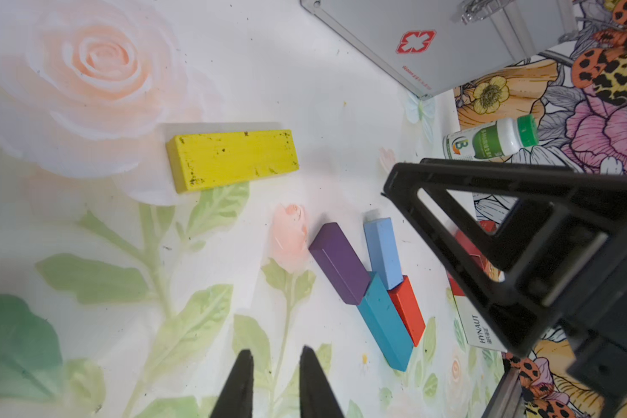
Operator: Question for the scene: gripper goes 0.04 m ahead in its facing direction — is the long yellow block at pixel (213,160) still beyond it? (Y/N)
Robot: Y
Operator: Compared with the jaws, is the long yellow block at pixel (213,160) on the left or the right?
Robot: Left, no doubt.
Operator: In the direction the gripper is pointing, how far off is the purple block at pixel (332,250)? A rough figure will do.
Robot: Something like 0.12 m.
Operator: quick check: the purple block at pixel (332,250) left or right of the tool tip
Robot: right
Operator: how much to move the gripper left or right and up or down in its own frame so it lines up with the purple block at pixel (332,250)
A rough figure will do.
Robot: It's 0.04 m right and 0.04 m down.
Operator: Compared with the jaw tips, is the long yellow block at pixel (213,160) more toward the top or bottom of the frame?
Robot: The long yellow block at pixel (213,160) is nearer the top of the frame than the jaw tips.
